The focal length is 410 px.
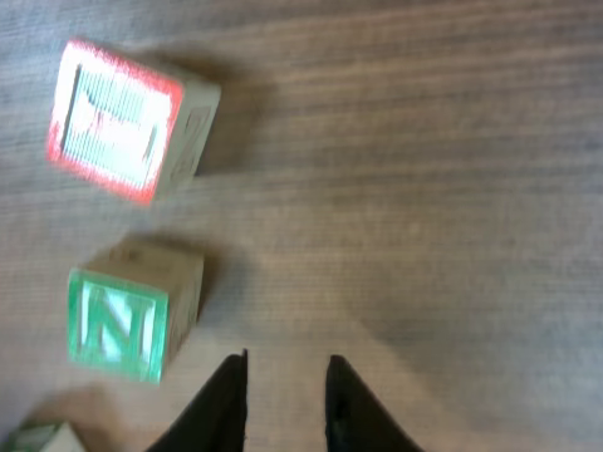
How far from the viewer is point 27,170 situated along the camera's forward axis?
0.435 ft

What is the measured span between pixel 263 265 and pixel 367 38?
0.07 meters

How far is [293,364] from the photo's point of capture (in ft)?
0.48

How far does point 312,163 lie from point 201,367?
0.284 feet

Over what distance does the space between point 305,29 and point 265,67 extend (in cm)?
1.5

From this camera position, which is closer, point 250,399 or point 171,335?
point 171,335

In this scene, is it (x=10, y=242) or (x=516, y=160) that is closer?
(x=516, y=160)

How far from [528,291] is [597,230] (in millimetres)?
26

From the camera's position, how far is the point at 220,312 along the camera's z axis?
0.14 metres

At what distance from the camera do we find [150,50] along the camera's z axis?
0.12 meters

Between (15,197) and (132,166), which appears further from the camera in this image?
(15,197)

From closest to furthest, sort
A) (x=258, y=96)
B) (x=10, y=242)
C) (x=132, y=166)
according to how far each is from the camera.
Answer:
(x=132, y=166) < (x=258, y=96) < (x=10, y=242)

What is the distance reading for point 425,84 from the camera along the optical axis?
112 mm

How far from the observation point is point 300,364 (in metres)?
0.14

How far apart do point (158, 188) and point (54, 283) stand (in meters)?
0.08

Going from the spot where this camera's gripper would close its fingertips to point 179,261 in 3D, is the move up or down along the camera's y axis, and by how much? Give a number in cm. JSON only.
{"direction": "up", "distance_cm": 2.3}

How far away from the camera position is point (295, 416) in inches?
5.99

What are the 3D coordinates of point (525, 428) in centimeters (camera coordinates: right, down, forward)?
(7.8, 7.0, 14.3)

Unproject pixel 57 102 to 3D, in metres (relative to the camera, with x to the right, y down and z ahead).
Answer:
(-0.057, -0.029, 0.092)

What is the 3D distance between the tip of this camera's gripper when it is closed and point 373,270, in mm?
49

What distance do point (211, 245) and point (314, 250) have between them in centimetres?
3.4

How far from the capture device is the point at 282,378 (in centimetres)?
14.7

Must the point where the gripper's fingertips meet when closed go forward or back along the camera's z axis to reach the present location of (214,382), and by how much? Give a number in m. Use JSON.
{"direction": "back", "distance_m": 0.018}

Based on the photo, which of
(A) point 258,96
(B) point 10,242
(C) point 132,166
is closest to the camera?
(C) point 132,166

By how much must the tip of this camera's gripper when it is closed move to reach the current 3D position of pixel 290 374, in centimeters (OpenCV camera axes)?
(0.0, 1.9, 5.2)

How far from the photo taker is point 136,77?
0.09m

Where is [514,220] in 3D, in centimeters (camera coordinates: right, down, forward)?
(6.2, -0.2, 12.1)
